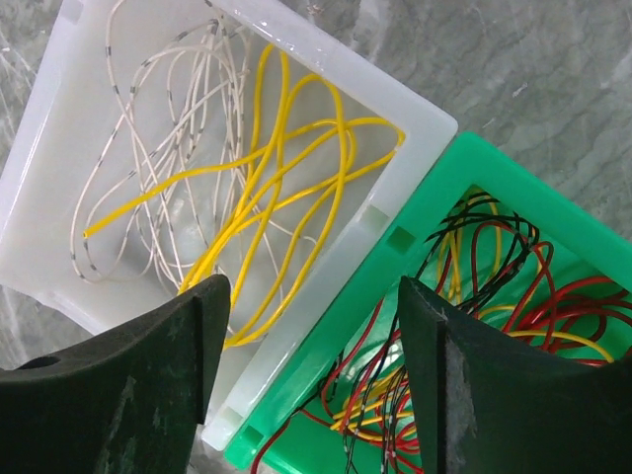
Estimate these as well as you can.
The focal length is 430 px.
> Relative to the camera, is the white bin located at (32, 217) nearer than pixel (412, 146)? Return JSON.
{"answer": false}
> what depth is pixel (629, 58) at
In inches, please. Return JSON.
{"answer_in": 6.4}
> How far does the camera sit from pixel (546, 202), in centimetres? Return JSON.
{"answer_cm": 11.0}
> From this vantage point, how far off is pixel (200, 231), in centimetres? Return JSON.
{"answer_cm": 22.5}
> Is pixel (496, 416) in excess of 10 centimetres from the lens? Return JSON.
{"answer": false}
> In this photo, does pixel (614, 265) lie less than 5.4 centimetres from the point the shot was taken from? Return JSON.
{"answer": false}
